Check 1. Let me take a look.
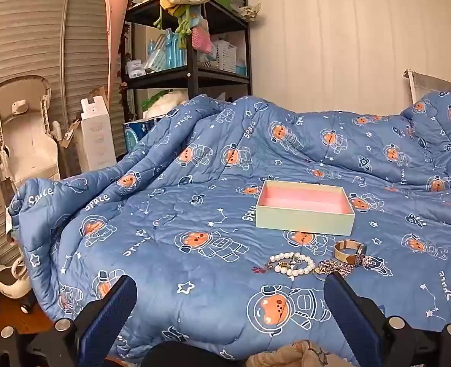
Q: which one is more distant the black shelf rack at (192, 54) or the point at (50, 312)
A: That's the black shelf rack at (192, 54).
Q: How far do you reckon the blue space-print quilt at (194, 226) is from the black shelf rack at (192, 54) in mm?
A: About 826 millimetres apart.
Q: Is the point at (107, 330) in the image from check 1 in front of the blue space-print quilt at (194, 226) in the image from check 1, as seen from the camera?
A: Yes
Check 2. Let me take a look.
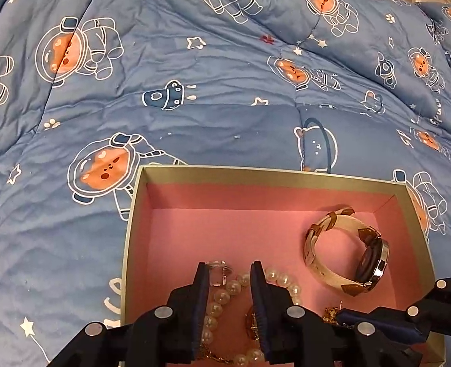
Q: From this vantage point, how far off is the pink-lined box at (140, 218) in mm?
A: It's about 122 millimetres away.
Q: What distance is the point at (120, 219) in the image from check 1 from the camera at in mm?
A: 488 millimetres from the camera.
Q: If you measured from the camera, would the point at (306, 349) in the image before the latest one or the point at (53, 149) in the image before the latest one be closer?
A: The point at (306, 349) in the image before the latest one, by the look of it.
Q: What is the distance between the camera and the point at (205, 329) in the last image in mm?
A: It's 115 millimetres away.
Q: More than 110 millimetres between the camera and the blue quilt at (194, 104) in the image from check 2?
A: Yes
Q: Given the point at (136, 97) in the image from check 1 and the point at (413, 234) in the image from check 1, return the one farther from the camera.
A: The point at (136, 97) in the image from check 1 is farther.
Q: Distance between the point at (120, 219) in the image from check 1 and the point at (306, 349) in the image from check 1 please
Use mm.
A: That's roughly 455 millimetres.
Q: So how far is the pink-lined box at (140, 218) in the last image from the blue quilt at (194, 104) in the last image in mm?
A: Straight line: 152 millimetres.
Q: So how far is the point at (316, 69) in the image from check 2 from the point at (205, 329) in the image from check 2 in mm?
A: My estimate is 360 millimetres.
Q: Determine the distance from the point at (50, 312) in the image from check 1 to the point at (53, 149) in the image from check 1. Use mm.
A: About 1177 millimetres apart.
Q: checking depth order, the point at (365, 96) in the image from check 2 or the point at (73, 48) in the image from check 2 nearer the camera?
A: The point at (73, 48) in the image from check 2, it seems.
